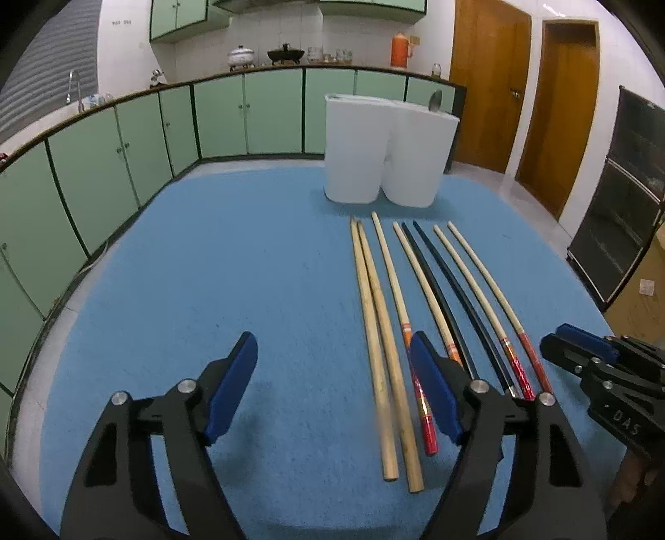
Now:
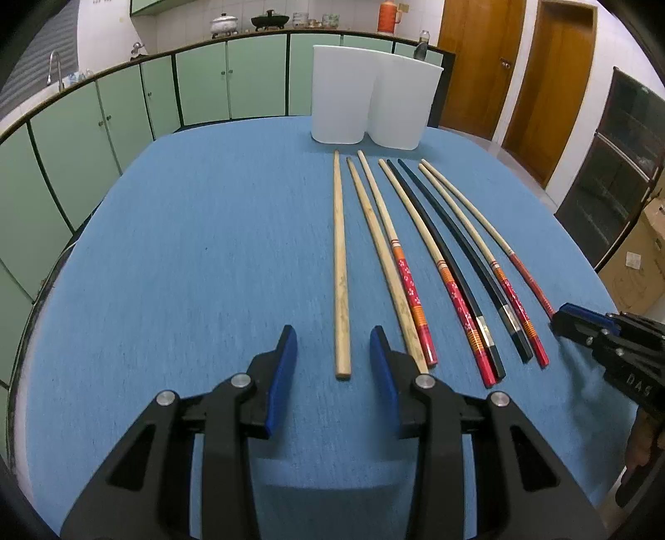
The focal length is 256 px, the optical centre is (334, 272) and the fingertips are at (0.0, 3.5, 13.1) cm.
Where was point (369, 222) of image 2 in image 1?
[381, 304]
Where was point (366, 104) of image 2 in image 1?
[381, 161]
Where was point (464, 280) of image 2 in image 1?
[472, 363]
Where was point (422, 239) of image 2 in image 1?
[433, 319]
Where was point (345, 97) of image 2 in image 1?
[360, 156]
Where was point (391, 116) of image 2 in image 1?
[406, 174]
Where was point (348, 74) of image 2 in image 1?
[363, 130]
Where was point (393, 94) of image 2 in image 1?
[408, 152]
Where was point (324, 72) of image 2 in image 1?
[338, 129]
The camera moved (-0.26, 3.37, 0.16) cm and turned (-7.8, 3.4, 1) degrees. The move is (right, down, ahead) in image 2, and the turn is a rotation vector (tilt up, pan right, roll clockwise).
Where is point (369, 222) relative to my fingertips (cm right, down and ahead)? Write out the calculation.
In image 1: (381, 304)
Lens distortion: small
Corrected for the turn = (381, 304) rotated by (7.8, -3.4, -1) degrees = (365, 268)
Shift in y = 268 - 222 = 46 px
Pixels from centre = 268 - 272 = -4 px
Depth = (focal length * move down - pixels from centre * move ahead) / shift = (256 * 3.37 - (-4) * 0.16) / 46 = (862.72 - (-0.64)) / 46 = 863.36 / 46 = 18.8 cm
Right of the camera = (x - centre x) * depth / focal length = (369 - 334) * 18.8 / 256 = 2.6 cm
Down from the camera = (y - centre y) * depth / focal length = (222 - 272) * 18.8 / 256 = -3.7 cm
Offset = (right, down, depth) - fingertips = (2.6, -3.7, 18.8) - (0.0, 3.5, 13.1) = (2.6, -7.2, 5.7) cm
If I closed now, would that point be between the fingertips? no
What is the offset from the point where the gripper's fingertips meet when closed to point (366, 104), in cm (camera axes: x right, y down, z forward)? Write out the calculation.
In image 1: (381, 161)
Lens distortion: too large to triangulate
Depth by eye: about 24.5 cm
Right of the camera: about 3.7 cm
Down from the camera: about -19.2 cm
Offset = (right, down, depth) - fingertips = (3.7, -19.2, 24.5) - (0.0, 3.5, 13.1) = (3.7, -22.7, 11.4) cm
If I closed now, would that point be between the fingertips? no
